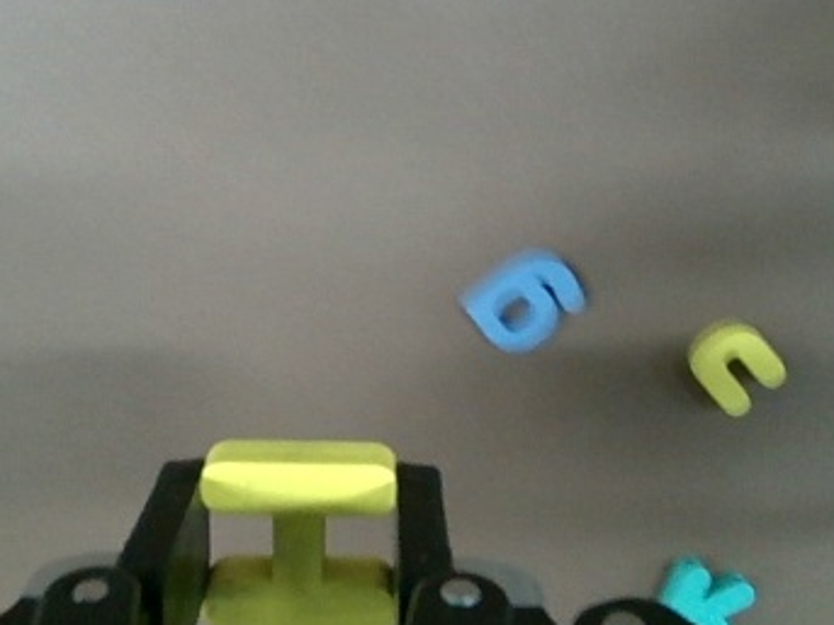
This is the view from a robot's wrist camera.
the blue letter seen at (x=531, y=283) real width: 3.2 cm
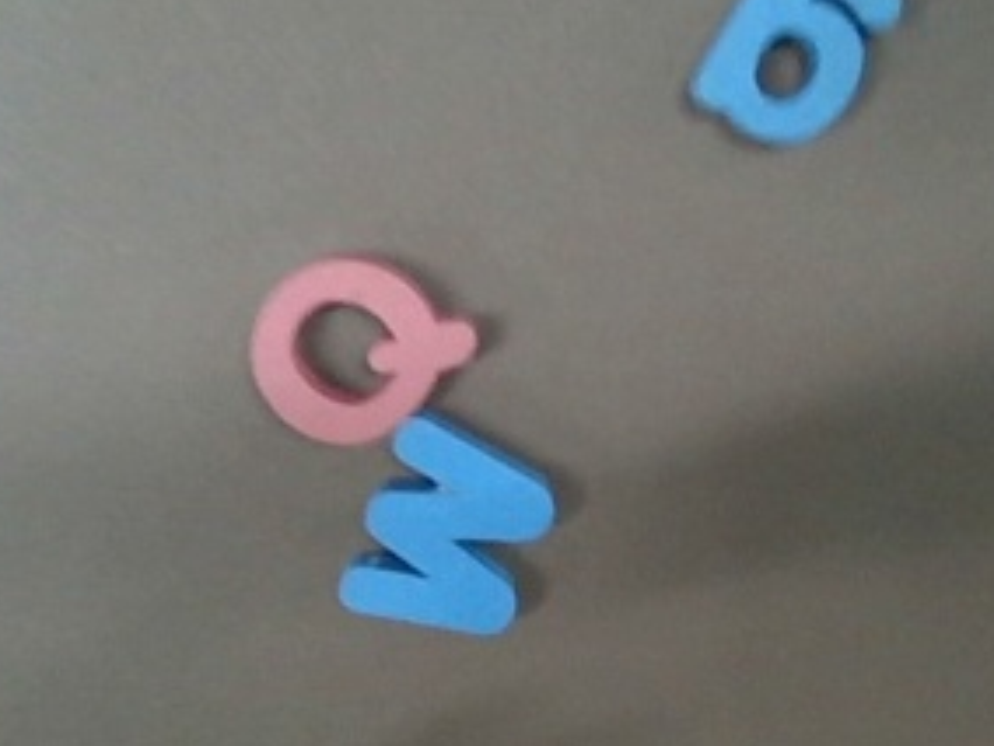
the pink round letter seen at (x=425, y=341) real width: 3.4 cm
